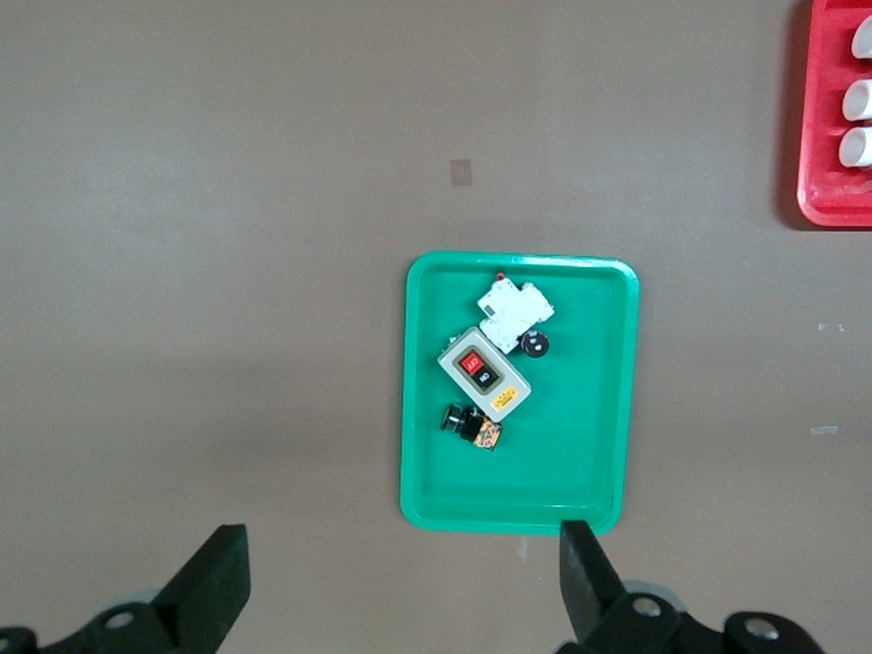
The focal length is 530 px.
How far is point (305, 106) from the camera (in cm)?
59.7
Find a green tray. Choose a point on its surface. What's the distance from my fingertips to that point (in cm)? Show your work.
Where the fingertips would meet: pixel (407, 532), depth ≈ 16.4 cm
Green tray: pixel (555, 469), depth ≈ 64.4 cm
Forward = object depth − fingertip depth = 64.4 − 16.4 = 48.0 cm
Right of the fingertips ≈ 15.1 cm
Down from the fingertips ≈ 10.4 cm
Distance = √(forward² + right² + down²) = √(48.0² + 15.1² + 10.4²) = 51.4 cm
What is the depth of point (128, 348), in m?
0.63
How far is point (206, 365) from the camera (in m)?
0.64
